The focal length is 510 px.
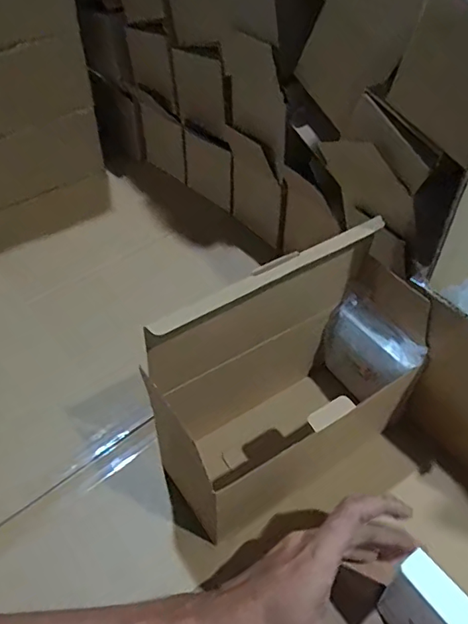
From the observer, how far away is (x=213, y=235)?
0.710 m

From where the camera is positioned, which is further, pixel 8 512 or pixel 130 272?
pixel 130 272

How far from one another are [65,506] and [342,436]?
250 millimetres

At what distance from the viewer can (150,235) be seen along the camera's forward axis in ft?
2.157

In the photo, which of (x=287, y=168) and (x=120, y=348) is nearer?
(x=287, y=168)

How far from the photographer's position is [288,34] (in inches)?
19.56

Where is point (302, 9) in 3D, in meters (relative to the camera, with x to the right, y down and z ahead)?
(0.065, -0.285, 0.484)

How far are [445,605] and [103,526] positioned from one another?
261 mm

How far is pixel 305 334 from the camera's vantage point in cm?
45.8

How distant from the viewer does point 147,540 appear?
414mm

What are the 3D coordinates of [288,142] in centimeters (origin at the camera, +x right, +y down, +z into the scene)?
(5.8, -17.9, 54.3)

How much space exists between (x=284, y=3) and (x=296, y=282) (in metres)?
0.278

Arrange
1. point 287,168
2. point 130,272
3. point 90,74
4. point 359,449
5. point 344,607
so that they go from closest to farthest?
point 344,607 → point 359,449 → point 287,168 → point 130,272 → point 90,74

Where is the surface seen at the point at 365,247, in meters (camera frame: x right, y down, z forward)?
(0.111, -0.055, 0.429)

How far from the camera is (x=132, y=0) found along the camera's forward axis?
643 mm

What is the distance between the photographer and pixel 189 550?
40.8 cm

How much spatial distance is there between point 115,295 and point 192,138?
0.246 metres

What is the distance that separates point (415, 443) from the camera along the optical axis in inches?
18.27

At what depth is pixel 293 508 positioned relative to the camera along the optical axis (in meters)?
0.432

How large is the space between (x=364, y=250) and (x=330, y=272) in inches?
1.49

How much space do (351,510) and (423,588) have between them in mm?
61

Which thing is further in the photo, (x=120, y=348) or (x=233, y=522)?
(x=120, y=348)

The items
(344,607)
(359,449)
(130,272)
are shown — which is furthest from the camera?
(130,272)
